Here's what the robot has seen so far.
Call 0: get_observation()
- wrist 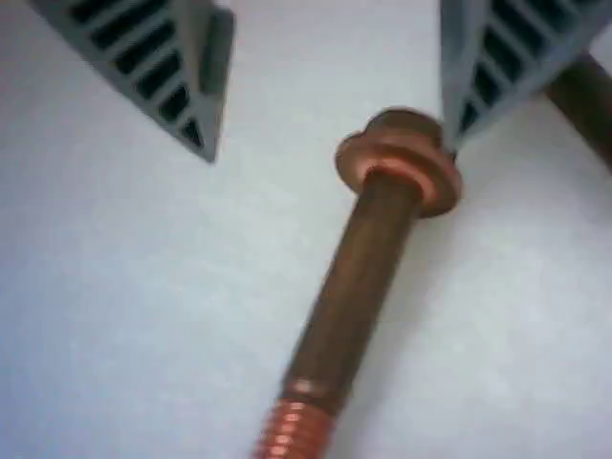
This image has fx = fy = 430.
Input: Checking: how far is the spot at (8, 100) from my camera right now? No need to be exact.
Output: 6 inches.
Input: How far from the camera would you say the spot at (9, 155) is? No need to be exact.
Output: 6 inches.
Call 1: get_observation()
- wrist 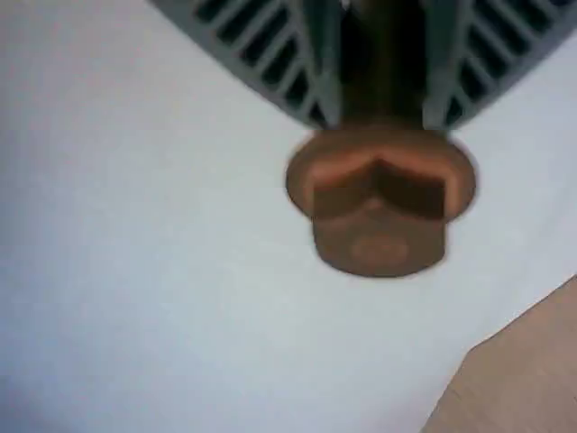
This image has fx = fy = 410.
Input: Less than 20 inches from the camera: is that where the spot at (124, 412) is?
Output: Yep.
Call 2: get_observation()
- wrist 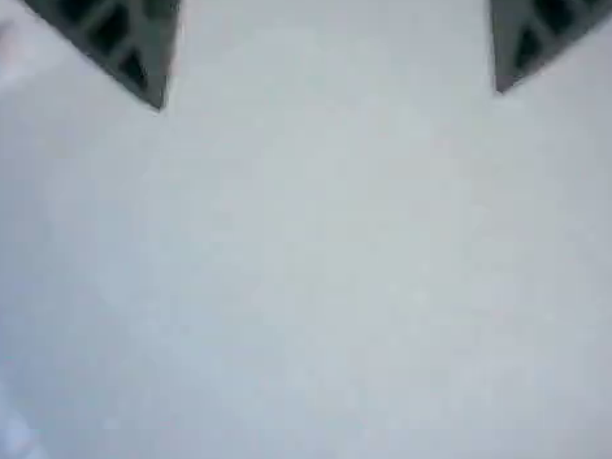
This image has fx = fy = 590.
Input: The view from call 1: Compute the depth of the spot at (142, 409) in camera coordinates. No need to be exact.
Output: 11 inches.
